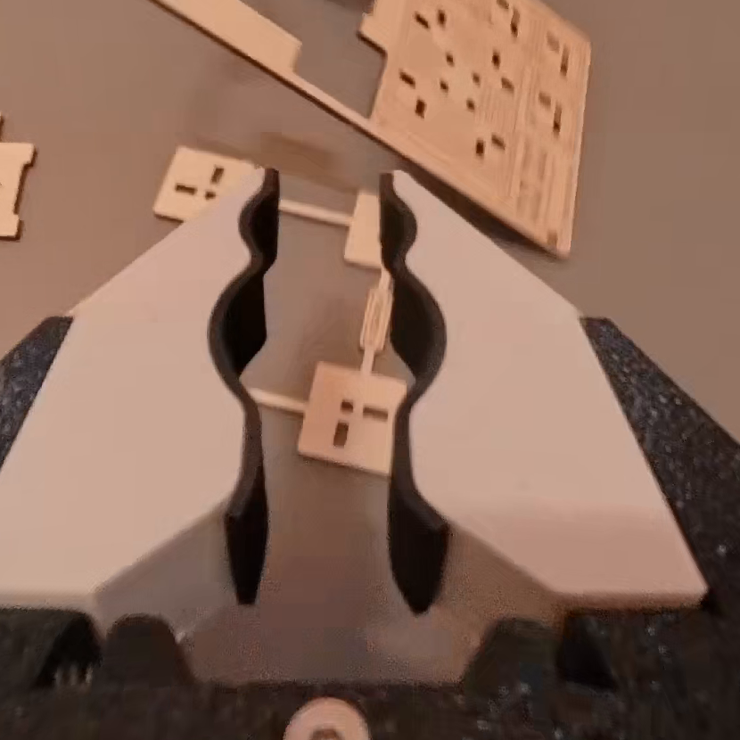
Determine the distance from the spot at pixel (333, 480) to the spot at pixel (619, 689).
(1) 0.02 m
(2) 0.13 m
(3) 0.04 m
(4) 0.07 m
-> (2)
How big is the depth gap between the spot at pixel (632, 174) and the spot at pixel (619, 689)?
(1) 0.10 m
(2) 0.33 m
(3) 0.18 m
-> (3)
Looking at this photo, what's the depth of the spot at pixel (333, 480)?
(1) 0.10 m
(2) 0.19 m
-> (2)
